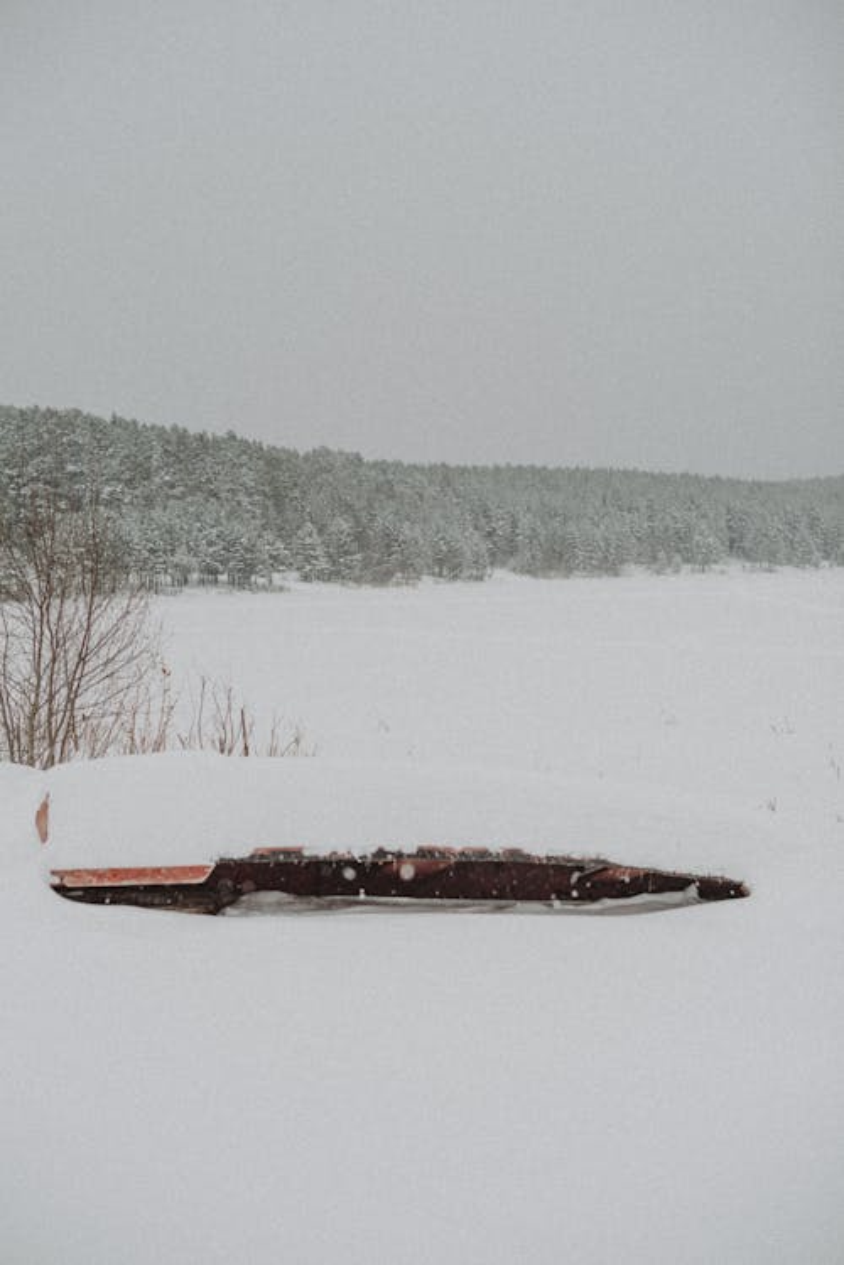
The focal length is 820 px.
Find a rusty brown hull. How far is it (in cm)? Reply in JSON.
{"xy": [392, 879], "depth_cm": 486.6}
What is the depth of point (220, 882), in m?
4.76
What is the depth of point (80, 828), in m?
4.94
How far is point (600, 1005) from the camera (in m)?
4.22
